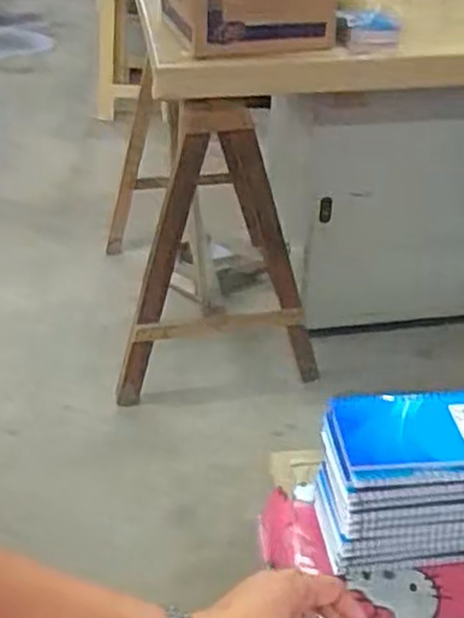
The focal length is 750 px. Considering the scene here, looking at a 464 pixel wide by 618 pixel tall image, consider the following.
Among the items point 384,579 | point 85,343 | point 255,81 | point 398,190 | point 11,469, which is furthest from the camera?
point 85,343

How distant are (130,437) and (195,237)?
577 millimetres

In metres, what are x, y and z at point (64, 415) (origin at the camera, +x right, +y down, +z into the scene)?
(-0.397, 0.254, 1.778)

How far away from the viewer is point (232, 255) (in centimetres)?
232.3

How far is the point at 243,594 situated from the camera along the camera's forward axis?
1.667 feet

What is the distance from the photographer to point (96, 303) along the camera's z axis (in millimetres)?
2186

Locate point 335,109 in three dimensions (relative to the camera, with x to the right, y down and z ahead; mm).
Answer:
(228, -438, 1664)

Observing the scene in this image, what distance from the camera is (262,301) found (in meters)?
2.21

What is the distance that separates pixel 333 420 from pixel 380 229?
130.0 centimetres

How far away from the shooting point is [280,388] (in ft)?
6.09

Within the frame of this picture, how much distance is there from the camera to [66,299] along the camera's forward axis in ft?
7.19

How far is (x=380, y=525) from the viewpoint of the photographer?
0.60m

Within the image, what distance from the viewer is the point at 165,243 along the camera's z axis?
1.60m

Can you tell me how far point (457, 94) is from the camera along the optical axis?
1.69 metres

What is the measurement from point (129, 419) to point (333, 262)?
0.63m

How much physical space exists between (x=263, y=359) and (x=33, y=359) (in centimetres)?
60.8

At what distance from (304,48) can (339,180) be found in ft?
1.46

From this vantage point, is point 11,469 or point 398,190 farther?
point 398,190

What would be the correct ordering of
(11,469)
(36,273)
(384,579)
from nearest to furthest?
(384,579), (11,469), (36,273)

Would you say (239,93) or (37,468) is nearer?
(239,93)

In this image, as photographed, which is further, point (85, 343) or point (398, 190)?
point (85, 343)

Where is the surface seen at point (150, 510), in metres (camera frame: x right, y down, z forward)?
(-0.174, 0.433, 1.606)

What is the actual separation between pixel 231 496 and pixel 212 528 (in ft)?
0.26
